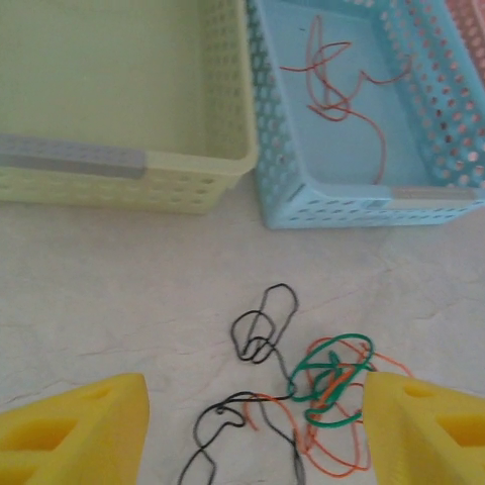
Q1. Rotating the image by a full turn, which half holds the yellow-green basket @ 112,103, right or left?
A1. left

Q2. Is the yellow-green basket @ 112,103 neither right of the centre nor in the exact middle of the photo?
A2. yes

